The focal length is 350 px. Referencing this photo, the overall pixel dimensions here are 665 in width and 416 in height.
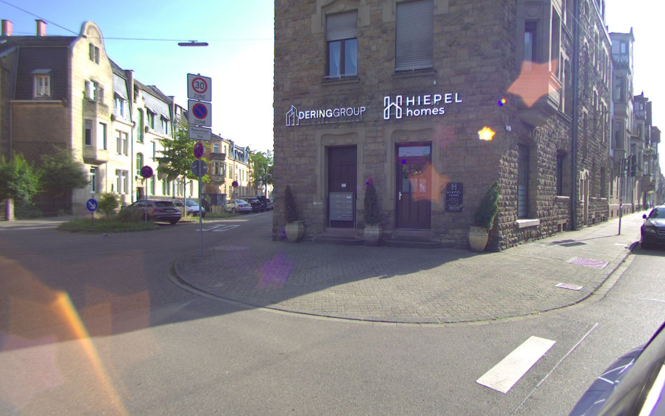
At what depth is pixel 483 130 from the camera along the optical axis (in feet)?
32.4

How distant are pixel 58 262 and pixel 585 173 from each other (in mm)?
21302

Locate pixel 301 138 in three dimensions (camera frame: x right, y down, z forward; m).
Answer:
(-1.02, -2.18, 11.55)

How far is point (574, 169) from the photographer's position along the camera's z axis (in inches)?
661

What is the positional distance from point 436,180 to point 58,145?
1167 inches

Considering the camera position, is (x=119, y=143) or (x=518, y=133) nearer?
(x=518, y=133)

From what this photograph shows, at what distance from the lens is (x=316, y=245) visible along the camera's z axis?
412 inches

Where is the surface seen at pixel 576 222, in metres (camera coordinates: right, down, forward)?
(11.51, 0.63, 16.96)

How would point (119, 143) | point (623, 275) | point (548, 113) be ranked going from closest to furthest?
point (623, 275) → point (548, 113) → point (119, 143)

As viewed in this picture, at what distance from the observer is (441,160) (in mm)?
10257

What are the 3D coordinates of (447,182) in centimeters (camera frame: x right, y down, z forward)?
(330, -70, 1020)

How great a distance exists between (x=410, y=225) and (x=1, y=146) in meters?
31.8

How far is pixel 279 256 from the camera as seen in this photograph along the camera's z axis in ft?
28.7

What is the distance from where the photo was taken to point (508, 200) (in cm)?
1025

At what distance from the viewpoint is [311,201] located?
11540mm

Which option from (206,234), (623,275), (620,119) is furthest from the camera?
(620,119)

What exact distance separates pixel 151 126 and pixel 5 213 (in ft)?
67.2

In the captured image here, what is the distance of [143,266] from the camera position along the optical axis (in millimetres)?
8107

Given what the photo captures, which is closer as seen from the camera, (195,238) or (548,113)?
(548,113)

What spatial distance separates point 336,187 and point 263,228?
706 centimetres

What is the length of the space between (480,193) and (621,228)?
13546mm

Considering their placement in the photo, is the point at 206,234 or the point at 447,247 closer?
the point at 447,247

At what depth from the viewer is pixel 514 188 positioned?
418 inches
